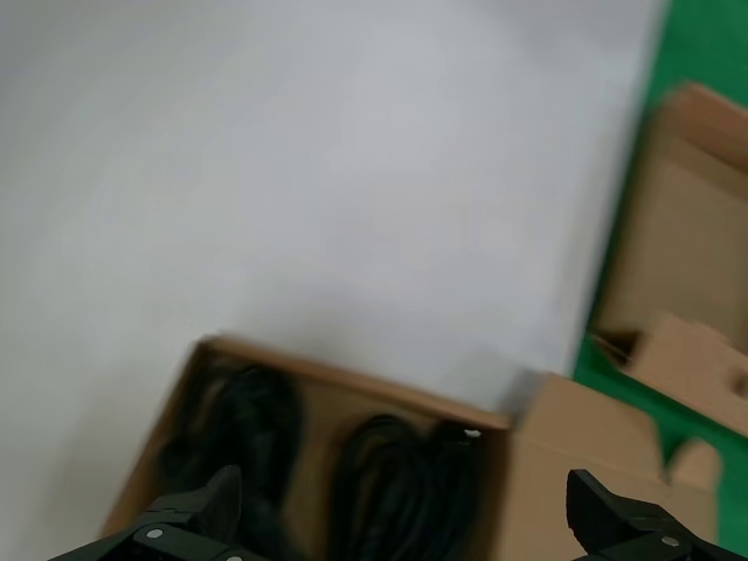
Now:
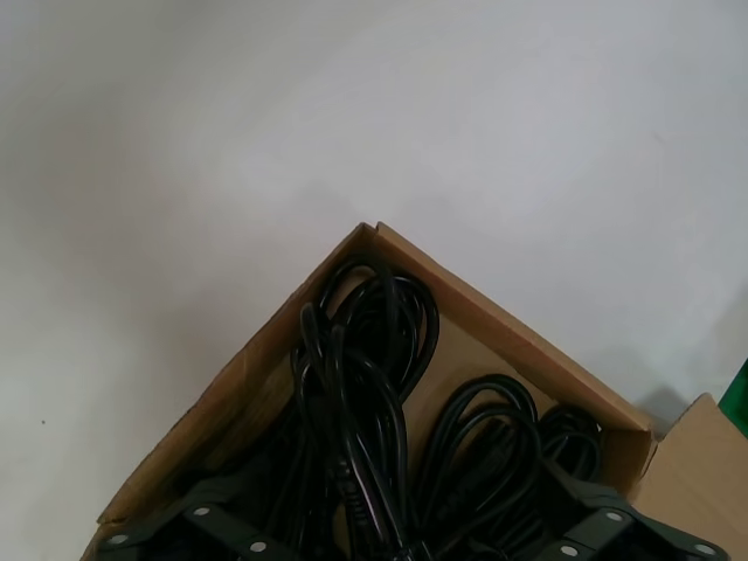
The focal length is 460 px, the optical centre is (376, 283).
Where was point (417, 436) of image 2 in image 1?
[324, 499]
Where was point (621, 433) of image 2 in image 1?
[490, 432]
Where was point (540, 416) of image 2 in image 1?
[425, 438]
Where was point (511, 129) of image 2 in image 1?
[323, 188]
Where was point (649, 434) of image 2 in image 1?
[508, 430]
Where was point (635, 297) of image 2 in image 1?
[477, 300]
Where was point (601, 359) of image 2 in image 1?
[464, 365]
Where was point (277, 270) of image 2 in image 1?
[141, 399]
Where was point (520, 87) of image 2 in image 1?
[320, 146]
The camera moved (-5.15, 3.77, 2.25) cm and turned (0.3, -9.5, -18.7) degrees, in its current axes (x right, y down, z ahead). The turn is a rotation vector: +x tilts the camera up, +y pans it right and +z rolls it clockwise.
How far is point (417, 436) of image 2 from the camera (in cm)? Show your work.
Same point in image 1: (324, 499)
Lens distortion: small
Corrected for the turn = (324, 499) rotated by (-0.3, 9.5, 18.7) degrees = (333, 483)
Parallax in x = 333 - 417 = -84 px
Pixels from centre = 333 - 376 = -43 px
Depth = (focal length * move right - pixels from centre * move ahead) / parallax = (460 * (-5.15) - (-43) * 2.25) / (-84) = (-2369 - (-96.75)) / (-84) = -2272.25 / (-84) = 27.1 cm
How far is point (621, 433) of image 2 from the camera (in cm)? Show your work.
Same point in image 1: (490, 432)
Lens distortion: small
Corrected for the turn = (490, 432) rotated by (-0.3, 9.5, 18.7) degrees = (516, 485)
Parallax in x = 516 - 621 = -105 px
Pixels from centre = 516 - 376 = 140 px
Depth = (focal length * move right - pixels from centre * move ahead) / parallax = (460 * (-5.15) - 140 * 2.25) / (-105) = (-2369 - 315) / (-105) = -2684 / (-105) = 25.6 cm
